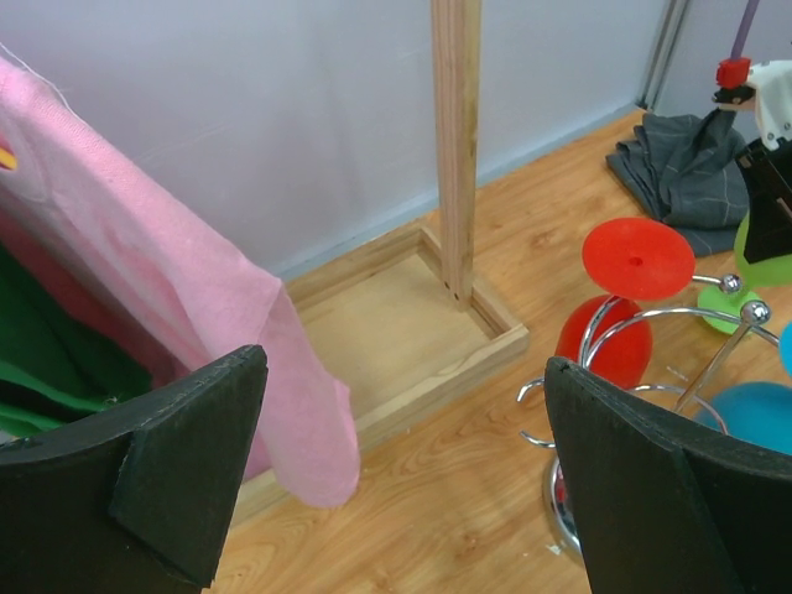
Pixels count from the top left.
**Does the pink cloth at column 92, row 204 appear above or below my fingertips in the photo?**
Above

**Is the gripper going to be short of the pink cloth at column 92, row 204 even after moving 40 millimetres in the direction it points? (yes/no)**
Yes

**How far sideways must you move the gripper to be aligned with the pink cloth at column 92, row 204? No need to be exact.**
Left: 130 millimetres

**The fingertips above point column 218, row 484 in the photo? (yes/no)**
Yes

